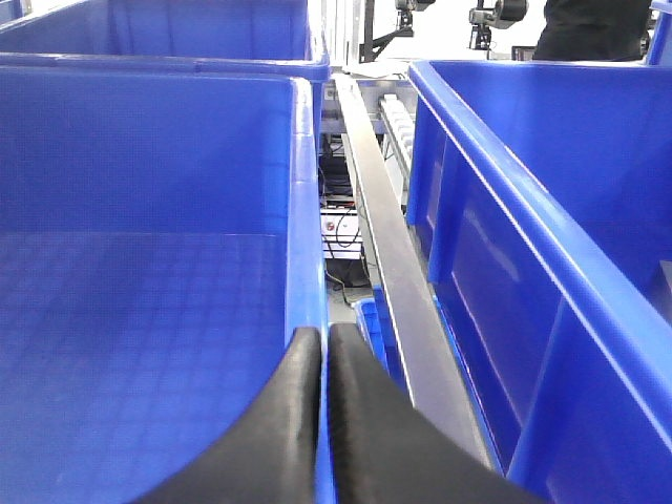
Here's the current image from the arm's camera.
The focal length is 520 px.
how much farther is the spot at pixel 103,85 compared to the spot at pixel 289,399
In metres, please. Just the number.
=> 0.344
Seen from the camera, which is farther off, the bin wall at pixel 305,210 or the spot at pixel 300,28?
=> spot at pixel 300,28
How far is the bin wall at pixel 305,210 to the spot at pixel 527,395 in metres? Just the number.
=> 0.155
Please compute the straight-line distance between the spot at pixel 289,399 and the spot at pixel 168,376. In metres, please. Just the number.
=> 0.297
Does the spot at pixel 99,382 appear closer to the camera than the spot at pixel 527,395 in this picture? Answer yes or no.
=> no
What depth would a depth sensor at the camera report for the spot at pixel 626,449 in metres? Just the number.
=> 0.189
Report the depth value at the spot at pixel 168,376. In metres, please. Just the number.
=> 0.356
